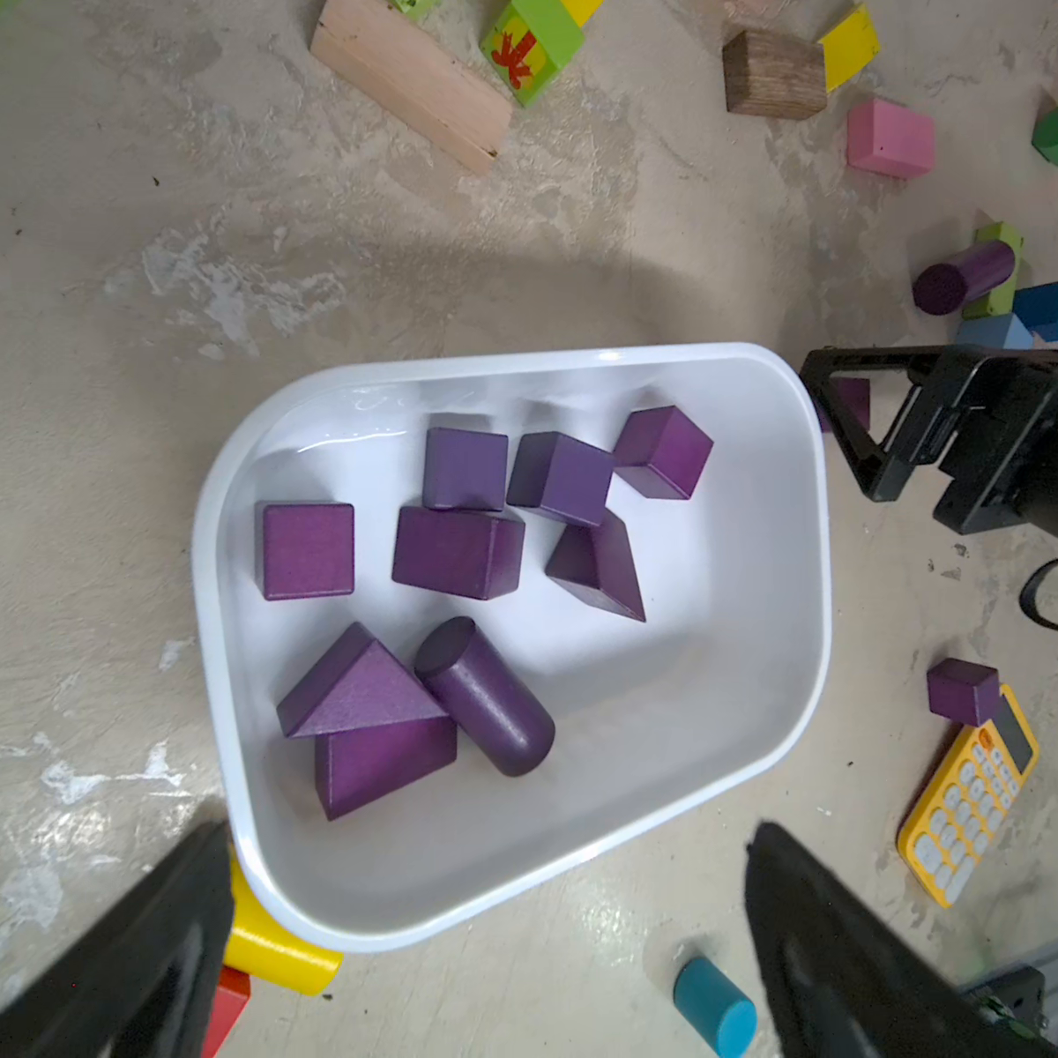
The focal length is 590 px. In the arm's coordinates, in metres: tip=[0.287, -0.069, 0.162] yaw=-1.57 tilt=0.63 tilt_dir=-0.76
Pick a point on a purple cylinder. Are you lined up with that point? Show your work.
Purple cylinder: at (964, 274)
Spot straight below the gripper: (333, 658)
Gap right in the picture ≈ 0.372 m
Gap up in the picture ≈ 0.175 m
Picture right, in the arm's axes = (cos(yaw), sin(yaw)) = (cos(-1.57), sin(-1.57)) = (0.001, -1.000)
Picture up, in the arm's axes = (-sin(yaw), cos(yaw)) = (1.000, 0.001)
Move = gap right × picture right + gap up × picture up = 0.372 × (0.001, -1.000) + 0.175 × (1.000, 0.001) = (0.175, -0.372) m
New position = tip + move = (0.287, -0.069) + (0.175, -0.372) = (0.462, -0.441) m
Length of the move = √(0.175² + (-0.372)²) = 0.411 m
Lined up (within 0.02 m)? 0.411 ≥ 0.02, so no
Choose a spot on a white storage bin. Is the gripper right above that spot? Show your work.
White storage bin: at (752, 660)
Spot straight below the gripper: (333, 658)
Gap right in the picture ≈ 0.198 m
Gap up in the picture ≈ -0.023 m
Picture right, in the arm's axes = (cos(yaw), sin(yaw)) = (cos(-1.57), sin(-1.57)) = (0.001, -1.000)
Picture up, in the arm's axes = (-sin(yaw), cos(yaw)) = (1.000, 0.001)
Move = gap right × picture right + gap up × picture up = 0.198 × (0.001, -1.000) + (-0.023) × (1.000, 0.001) = (-0.023, -0.198) m
New position = tip + move = (0.287, -0.069) + (-0.023, -0.198) = (0.264, -0.267) m
Length of the move = √((-0.023)² + (-0.198)²) = 0.199 m
Lined up (within 0.02 m)? 0.199 ≥ 0.02, so no
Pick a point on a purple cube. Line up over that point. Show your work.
Purple cube: at (964, 693)
Spot straight below the gripper: (333, 658)
Gap right in the picture ≈ 0.412 m
Gap up in the picture ≈ -0.073 m
Picture right, in the arm's axes = (cos(yaw), sin(yaw)) = (cos(-1.57), sin(-1.57)) = (0.001, -1.000)
Picture up, in the arm's axes = (-sin(yaw), cos(yaw)) = (1.000, 0.001)
Move = gap right × picture right + gap up × picture up = 0.412 × (0.001, -1.000) + (-0.073) × (1.000, 0.001) = (-0.073, -0.412) m
New position = tip + move = (0.287, -0.069) + (-0.073, -0.412) = (0.214, -0.481) m
Length of the move = √((-0.073)² + (-0.412)²) = 0.418 m
Already lined up (within 0.02 m)? 0.418 ≥ 0.02, so no
